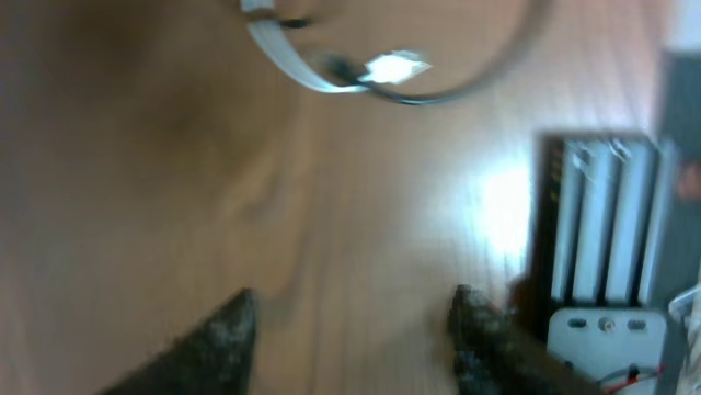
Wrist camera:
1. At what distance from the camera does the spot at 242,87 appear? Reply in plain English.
The camera is 23.0 cm from the spot at 242,87.
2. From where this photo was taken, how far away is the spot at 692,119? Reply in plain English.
Around 21.5 cm.
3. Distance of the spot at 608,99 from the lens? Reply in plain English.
21.6 cm.
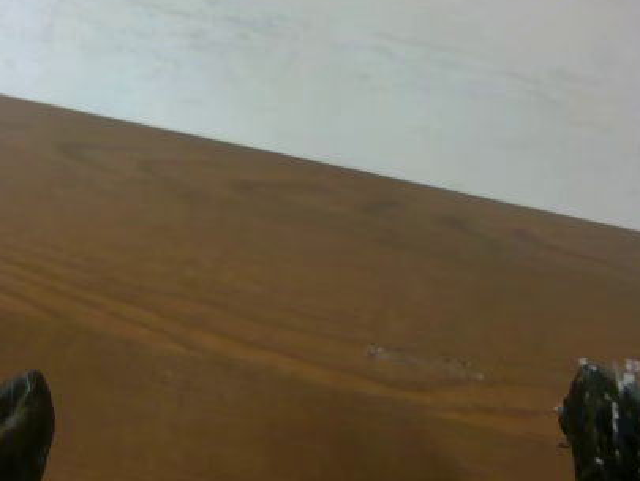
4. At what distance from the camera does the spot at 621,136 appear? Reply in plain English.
The camera is 56.1 cm from the spot at 621,136.
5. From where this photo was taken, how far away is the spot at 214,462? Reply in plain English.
Around 26.2 cm.
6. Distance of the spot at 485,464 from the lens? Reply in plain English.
29.1 cm.
